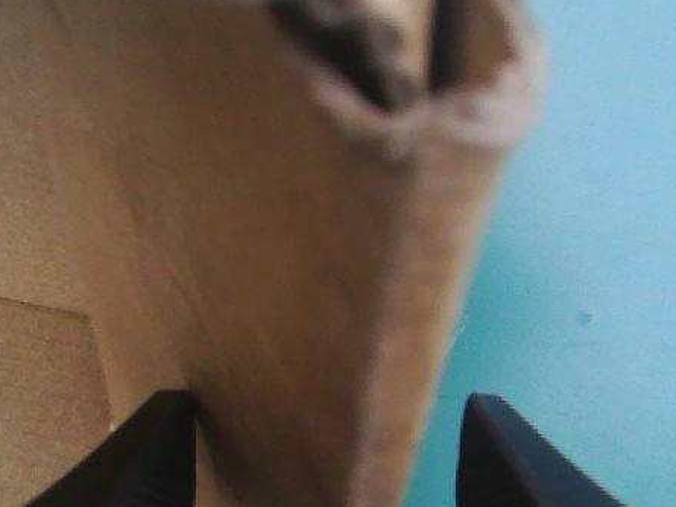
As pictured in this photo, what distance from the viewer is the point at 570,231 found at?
0.727 ft

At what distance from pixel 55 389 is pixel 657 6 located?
21.1 centimetres

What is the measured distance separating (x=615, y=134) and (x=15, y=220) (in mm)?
182

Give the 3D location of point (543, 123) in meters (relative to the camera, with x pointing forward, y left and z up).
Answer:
(0.219, -0.059, 0.038)

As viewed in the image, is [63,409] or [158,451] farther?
[63,409]

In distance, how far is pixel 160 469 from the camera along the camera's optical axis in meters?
0.10

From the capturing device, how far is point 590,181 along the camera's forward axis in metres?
0.22

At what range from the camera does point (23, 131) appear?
22.9cm

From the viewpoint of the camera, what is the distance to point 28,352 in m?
0.24

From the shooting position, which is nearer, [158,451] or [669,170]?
[158,451]

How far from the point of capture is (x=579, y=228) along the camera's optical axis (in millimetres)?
221

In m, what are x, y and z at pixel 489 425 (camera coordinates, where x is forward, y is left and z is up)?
(0.106, -0.021, -0.024)

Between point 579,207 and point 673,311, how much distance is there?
4.0 cm

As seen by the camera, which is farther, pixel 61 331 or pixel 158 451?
pixel 61 331

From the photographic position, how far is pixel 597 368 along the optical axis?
225 mm

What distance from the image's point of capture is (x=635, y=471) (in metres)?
0.23

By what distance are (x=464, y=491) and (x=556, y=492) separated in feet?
0.10

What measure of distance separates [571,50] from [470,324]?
0.08 meters

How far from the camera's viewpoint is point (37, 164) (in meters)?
0.23

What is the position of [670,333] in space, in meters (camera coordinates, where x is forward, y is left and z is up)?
(0.221, -0.096, -0.023)
